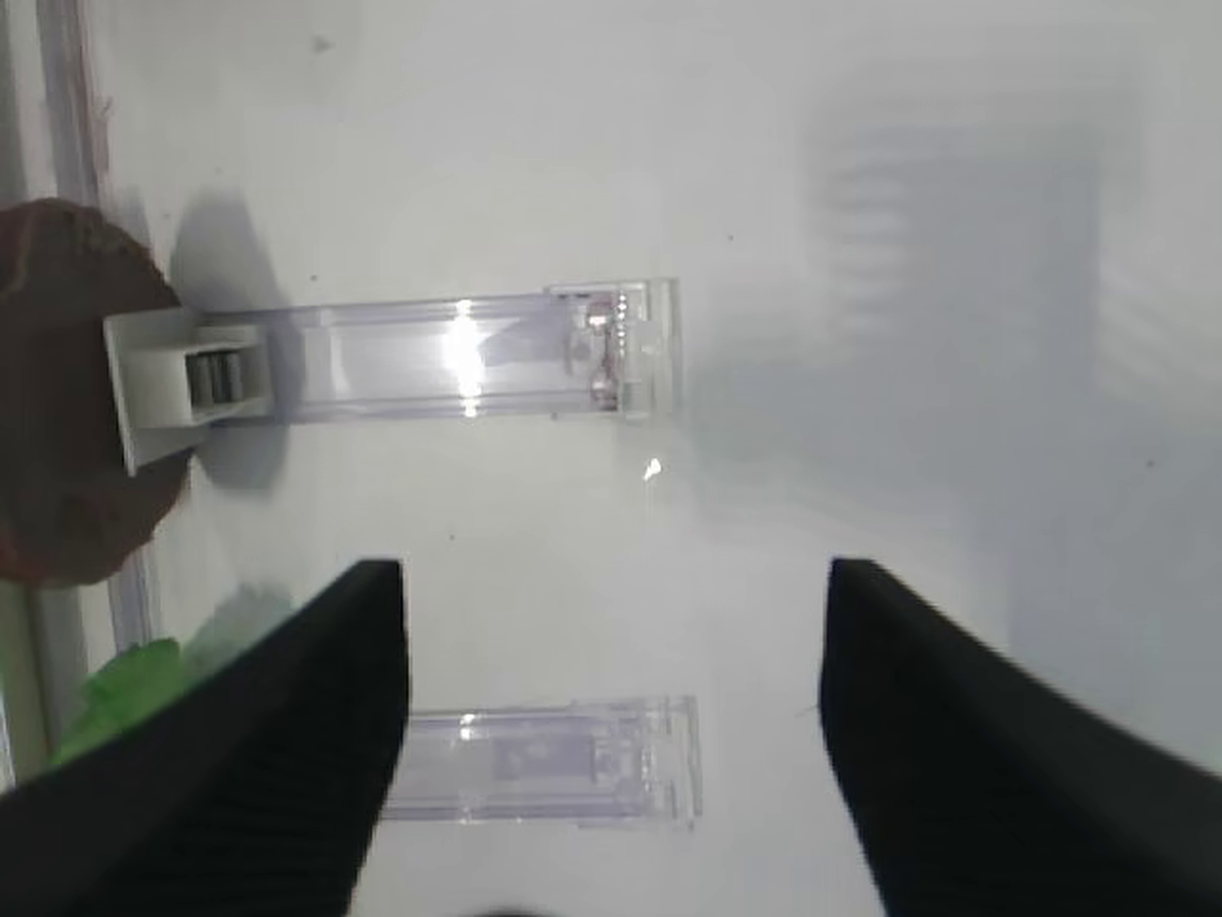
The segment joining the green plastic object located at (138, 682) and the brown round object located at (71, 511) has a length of 0.05 m.
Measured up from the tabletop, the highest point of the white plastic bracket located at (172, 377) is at 0.05 m.
